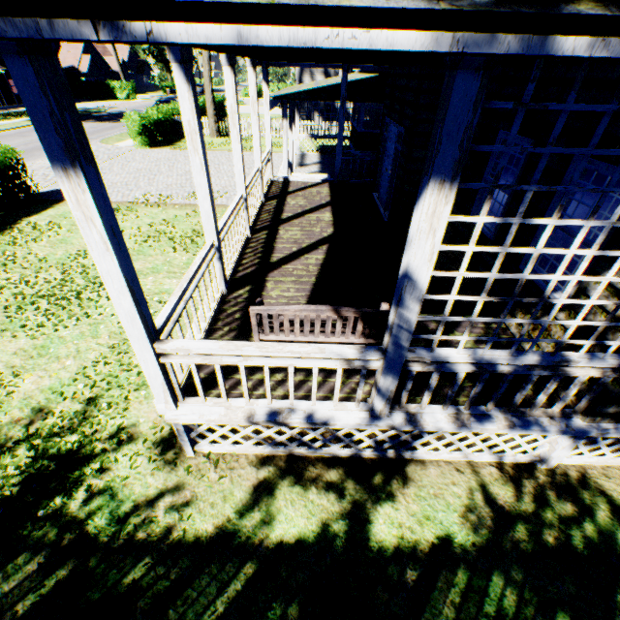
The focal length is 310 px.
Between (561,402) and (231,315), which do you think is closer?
(561,402)

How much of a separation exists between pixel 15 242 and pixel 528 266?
12.5 meters

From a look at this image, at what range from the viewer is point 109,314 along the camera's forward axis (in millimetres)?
6734

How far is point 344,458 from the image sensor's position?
4.36 m

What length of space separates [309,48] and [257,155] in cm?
836

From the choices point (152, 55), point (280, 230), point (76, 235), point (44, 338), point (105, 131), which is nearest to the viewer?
point (44, 338)

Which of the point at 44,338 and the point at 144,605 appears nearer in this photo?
the point at 144,605

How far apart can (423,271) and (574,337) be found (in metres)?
2.78

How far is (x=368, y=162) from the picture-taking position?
18.9m

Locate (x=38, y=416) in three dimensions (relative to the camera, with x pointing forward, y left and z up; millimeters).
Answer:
(4754, 4167, -1627)

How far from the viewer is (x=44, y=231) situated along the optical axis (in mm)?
9938

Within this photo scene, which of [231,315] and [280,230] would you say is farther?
[280,230]

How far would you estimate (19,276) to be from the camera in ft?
25.7

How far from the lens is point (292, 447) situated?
14.0 feet

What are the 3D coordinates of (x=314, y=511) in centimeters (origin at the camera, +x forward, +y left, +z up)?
(382, -5, -249)

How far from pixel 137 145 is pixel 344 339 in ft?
76.1

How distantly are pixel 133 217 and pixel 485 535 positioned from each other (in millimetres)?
12676

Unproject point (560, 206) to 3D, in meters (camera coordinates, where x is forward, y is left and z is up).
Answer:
(2.21, -1.78, 0.73)

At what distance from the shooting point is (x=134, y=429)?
4.62m

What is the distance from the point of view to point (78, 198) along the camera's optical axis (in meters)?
2.17

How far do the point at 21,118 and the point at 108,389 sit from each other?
38.5m

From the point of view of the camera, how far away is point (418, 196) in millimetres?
2262

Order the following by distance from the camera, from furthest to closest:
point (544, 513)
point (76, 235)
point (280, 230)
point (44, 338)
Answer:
point (76, 235) → point (280, 230) → point (44, 338) → point (544, 513)
